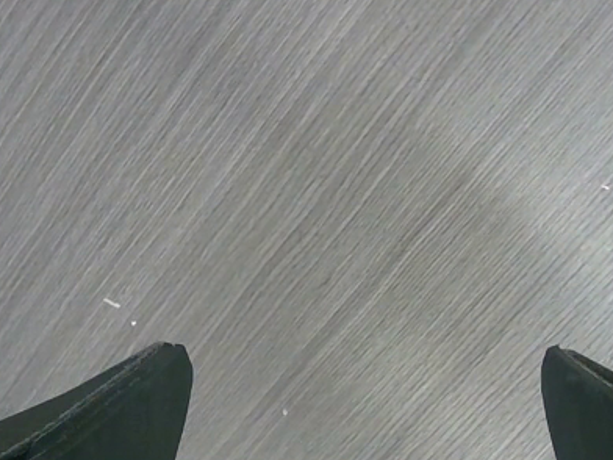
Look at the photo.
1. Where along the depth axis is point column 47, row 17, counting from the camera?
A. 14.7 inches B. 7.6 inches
A.
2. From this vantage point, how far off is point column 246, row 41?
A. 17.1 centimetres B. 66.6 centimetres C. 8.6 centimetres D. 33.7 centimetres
D.
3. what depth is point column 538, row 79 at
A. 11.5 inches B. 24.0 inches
A.
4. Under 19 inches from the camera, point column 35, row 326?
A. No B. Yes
B.
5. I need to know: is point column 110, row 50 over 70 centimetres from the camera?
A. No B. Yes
A.
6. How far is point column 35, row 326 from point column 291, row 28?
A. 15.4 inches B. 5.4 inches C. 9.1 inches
C.
